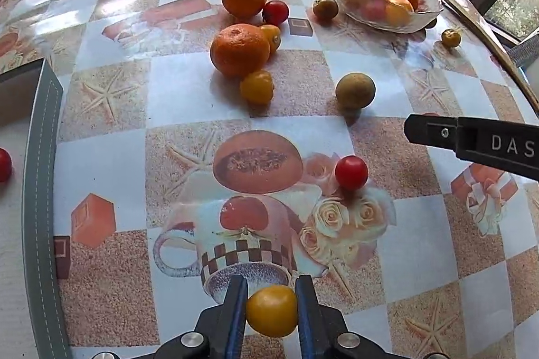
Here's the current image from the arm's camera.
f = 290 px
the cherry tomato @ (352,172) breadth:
19 millimeters
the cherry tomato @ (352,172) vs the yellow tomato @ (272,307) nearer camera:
The yellow tomato
